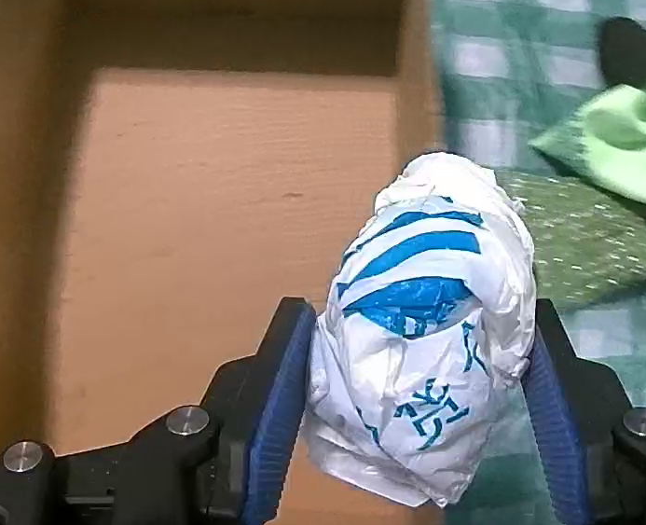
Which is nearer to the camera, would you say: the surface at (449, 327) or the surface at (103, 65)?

The surface at (449, 327)

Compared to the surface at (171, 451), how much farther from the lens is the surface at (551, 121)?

25.1 centimetres

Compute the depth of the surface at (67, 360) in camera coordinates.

30.8 centimetres

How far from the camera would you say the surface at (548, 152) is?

31.8 centimetres

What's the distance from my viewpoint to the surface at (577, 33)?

34.2 centimetres

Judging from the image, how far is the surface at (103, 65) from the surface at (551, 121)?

29.3 centimetres

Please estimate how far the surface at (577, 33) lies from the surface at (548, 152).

10.3 centimetres

